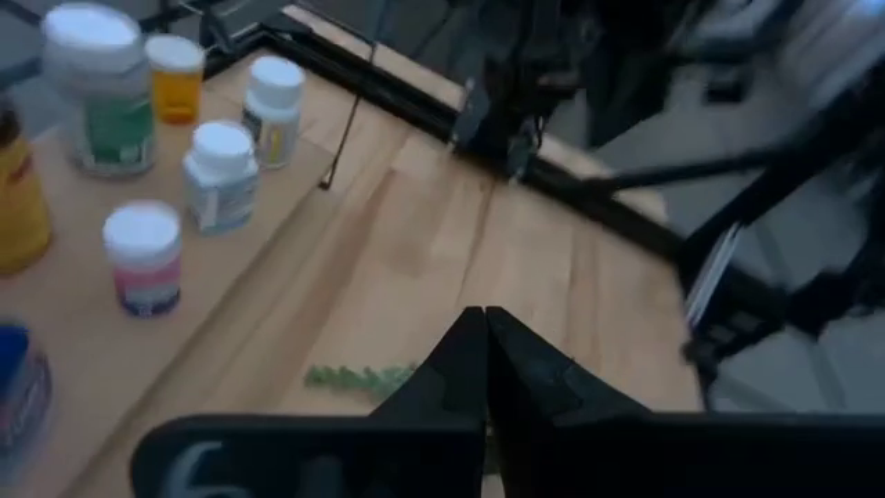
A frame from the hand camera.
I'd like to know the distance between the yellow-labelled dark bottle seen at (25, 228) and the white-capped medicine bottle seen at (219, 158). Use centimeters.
~12.1 cm
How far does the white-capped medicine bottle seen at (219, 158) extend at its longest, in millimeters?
~90 mm
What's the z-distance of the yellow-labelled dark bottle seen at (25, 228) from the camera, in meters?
~0.276 m
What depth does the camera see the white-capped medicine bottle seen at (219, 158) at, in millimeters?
~321 mm
